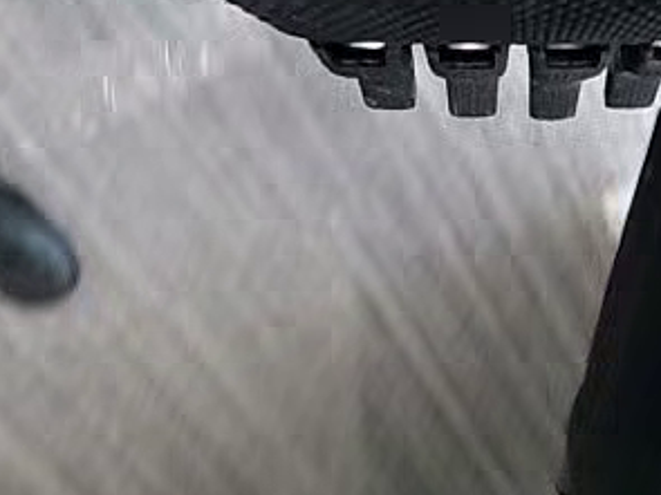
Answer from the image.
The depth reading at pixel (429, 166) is 0.639 m.
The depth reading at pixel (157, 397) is 0.679 m.
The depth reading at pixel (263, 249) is 0.647 m.
